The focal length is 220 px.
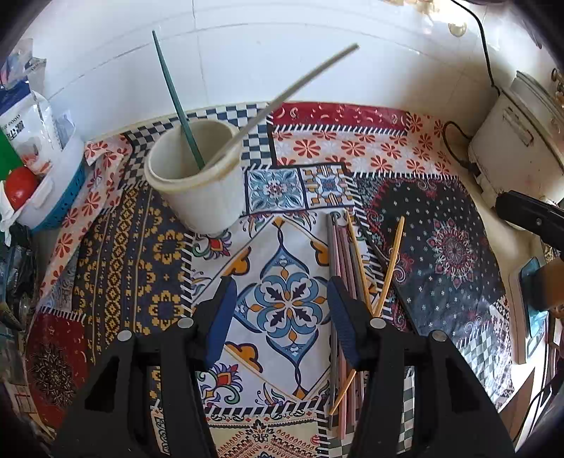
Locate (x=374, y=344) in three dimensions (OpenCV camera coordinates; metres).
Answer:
(0.034, 0.044, 0.067)

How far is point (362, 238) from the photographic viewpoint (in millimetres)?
235

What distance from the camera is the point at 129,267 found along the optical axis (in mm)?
201

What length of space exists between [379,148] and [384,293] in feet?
0.760

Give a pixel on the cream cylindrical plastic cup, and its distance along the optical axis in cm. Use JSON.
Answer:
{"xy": [197, 183], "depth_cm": 15.0}

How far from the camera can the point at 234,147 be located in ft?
0.538

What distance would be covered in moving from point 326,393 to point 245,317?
110 millimetres

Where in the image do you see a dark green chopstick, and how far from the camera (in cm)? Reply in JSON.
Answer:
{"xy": [176, 102], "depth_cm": 16.6}

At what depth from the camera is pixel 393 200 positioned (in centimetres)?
26.3

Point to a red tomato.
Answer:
[19,183]

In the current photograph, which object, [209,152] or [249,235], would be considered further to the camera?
[249,235]

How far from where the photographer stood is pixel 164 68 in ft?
0.481

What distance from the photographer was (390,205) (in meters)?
0.258

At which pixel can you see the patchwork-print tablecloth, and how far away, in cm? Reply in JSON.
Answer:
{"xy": [282, 307], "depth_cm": 19.6}

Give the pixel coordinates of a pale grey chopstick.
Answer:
(293,92)

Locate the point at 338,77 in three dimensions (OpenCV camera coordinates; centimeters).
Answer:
(8.2, -21.9, 25.6)

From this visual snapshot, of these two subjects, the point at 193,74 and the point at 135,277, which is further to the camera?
the point at 193,74

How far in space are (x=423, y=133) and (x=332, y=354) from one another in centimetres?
40.9

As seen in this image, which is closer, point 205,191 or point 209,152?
point 205,191

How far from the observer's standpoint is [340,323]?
0.089m

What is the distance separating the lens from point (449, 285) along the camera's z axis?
8.19 inches

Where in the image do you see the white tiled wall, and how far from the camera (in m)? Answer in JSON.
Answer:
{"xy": [247, 63], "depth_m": 0.227}

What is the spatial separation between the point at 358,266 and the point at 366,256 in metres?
0.017
